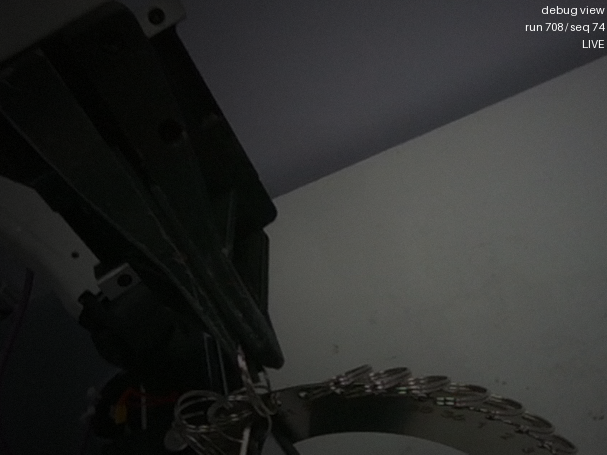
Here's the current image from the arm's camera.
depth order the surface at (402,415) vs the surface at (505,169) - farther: the surface at (505,169)
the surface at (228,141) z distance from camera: 213 millimeters
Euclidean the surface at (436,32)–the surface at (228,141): 619 millimeters
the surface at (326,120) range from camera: 790 millimeters
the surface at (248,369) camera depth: 166 millimeters
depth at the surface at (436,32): 753 millimeters
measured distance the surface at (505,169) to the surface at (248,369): 568 millimeters
